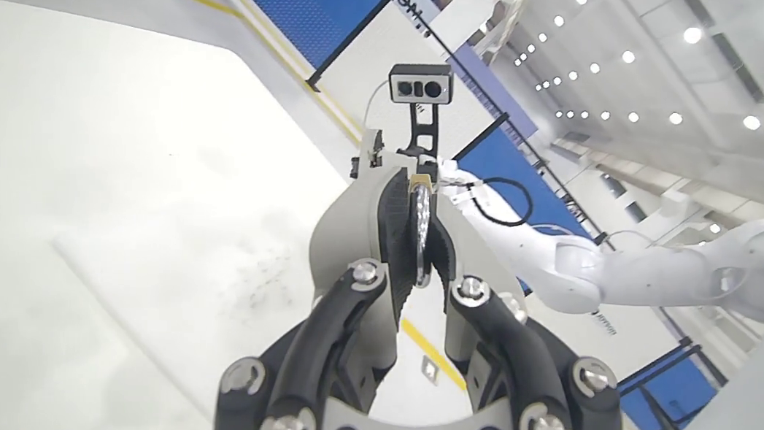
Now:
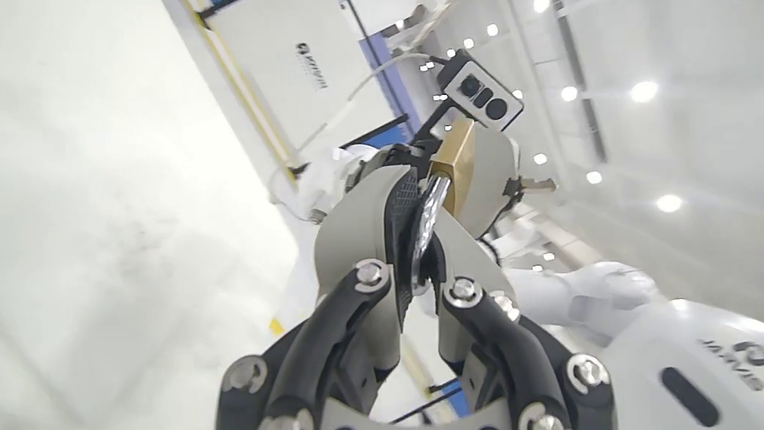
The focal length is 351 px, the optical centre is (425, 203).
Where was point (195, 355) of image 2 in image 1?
hidden
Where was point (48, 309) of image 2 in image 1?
[192, 339]
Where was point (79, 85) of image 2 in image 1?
[202, 164]
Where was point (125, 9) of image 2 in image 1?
[231, 96]
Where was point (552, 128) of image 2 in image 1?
[681, 80]
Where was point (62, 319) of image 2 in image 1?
[203, 346]
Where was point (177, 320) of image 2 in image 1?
hidden
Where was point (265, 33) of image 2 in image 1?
[364, 79]
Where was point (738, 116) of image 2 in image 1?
out of view
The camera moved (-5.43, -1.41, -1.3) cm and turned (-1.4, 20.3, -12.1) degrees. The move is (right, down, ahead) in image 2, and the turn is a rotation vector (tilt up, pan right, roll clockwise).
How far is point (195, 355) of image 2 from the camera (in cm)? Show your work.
In image 1: hidden, so can't triangulate
Estimated depth: about 32.6 cm
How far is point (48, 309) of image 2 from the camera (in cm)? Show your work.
In image 1: (192, 339)
Lens distortion: too large to triangulate
Estimated depth: about 21.2 cm
